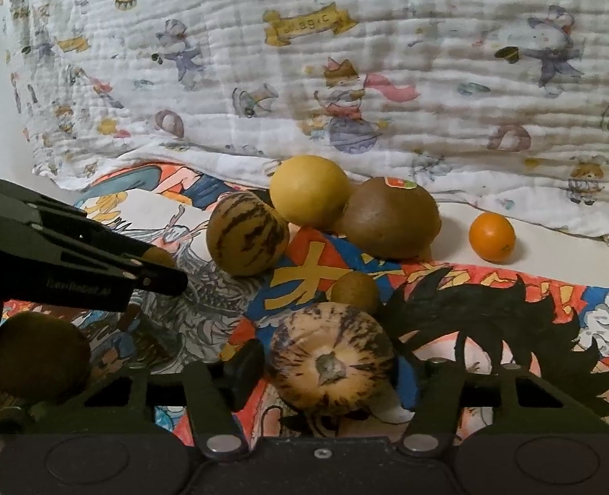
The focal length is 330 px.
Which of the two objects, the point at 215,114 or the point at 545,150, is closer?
the point at 545,150

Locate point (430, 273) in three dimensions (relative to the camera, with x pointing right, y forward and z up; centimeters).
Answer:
(8.1, 20.5, -1.6)

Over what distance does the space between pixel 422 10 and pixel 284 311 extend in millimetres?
225

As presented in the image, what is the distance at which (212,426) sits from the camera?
59 millimetres

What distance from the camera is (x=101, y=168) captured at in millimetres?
380

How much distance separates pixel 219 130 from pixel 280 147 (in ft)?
0.22

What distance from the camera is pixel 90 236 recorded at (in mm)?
193

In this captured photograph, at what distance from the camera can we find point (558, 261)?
0.651 feet

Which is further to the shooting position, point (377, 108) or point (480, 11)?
point (377, 108)

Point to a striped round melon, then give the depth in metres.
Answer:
[332, 360], 0.115 metres

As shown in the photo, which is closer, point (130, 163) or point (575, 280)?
point (575, 280)

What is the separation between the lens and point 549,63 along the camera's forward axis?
16.7cm

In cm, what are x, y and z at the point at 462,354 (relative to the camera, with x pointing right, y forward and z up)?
(8.1, 15.3, -5.5)

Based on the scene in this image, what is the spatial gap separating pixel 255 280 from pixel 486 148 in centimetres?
20.2

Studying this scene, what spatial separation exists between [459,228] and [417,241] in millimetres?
60

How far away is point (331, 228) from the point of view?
24.6cm

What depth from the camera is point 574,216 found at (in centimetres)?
22.1

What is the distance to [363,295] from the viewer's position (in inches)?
6.87

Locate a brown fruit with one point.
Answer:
(39, 358)
